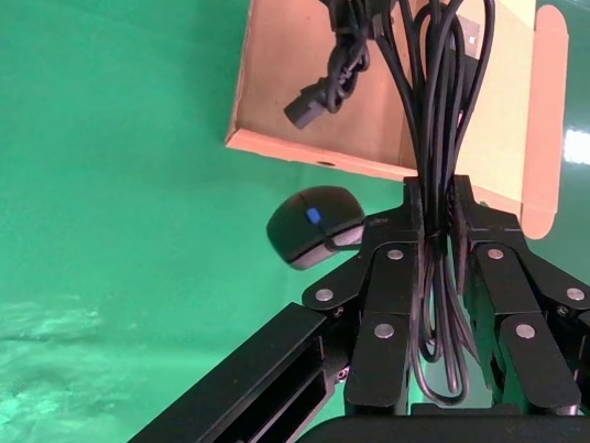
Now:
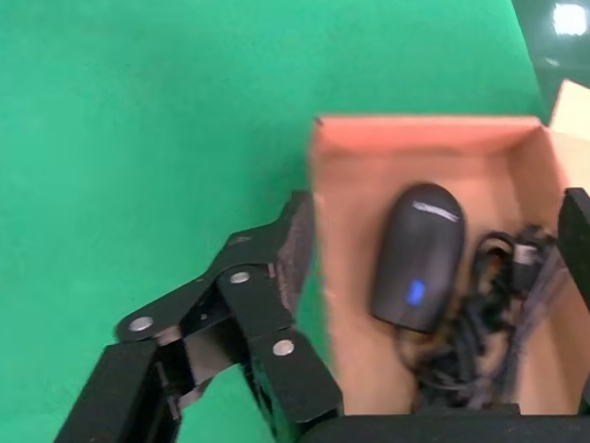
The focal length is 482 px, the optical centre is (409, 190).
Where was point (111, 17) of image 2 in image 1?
out of view
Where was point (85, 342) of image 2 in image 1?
out of view
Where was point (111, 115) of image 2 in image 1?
out of view
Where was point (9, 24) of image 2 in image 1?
out of view
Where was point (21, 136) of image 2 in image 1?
out of view
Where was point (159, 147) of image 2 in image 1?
out of view
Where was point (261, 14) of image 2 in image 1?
out of view
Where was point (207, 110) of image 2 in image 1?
out of view
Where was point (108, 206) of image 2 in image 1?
out of view
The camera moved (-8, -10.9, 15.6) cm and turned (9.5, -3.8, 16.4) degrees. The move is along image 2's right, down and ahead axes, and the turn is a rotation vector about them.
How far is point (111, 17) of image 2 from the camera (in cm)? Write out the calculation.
Match in image 1: out of view, so can't triangulate
Depth by eye ≈ 34.5 cm
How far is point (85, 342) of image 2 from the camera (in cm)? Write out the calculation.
Match in image 1: out of view, so can't triangulate
Depth by eye ≈ 25.1 cm
